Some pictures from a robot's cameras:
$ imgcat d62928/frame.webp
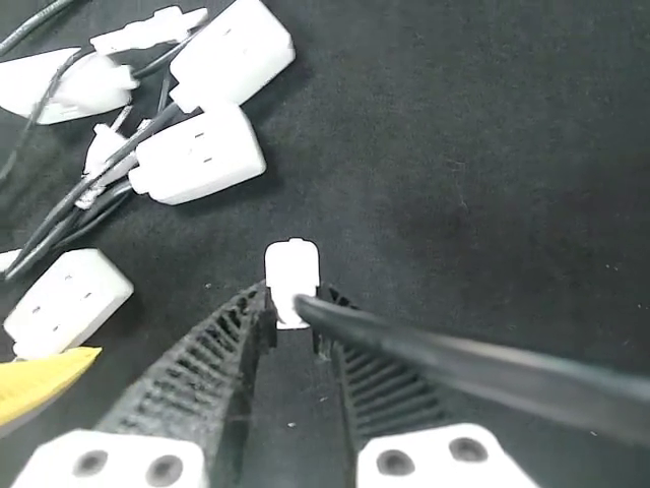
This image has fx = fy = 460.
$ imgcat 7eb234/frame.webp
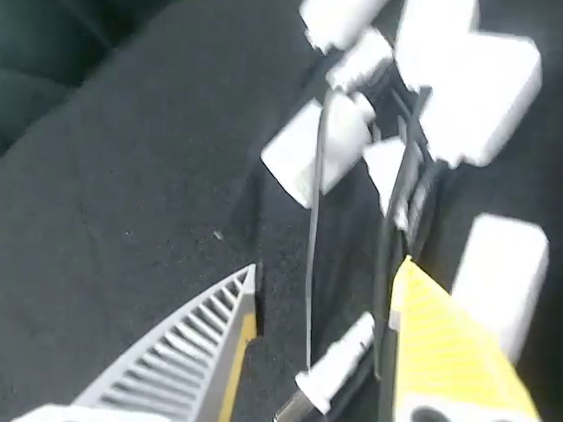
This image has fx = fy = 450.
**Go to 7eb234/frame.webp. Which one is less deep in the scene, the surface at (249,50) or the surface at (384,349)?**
The surface at (384,349), by the look of it.

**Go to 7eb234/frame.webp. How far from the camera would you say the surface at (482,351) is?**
Roughly 0.095 m from the viewpoint.

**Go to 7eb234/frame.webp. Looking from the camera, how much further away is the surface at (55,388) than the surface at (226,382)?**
0.146 m farther.

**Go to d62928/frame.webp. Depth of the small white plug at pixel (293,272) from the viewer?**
I'd say 0.132 m.

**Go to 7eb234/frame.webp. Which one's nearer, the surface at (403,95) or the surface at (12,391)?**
The surface at (403,95) is closest.

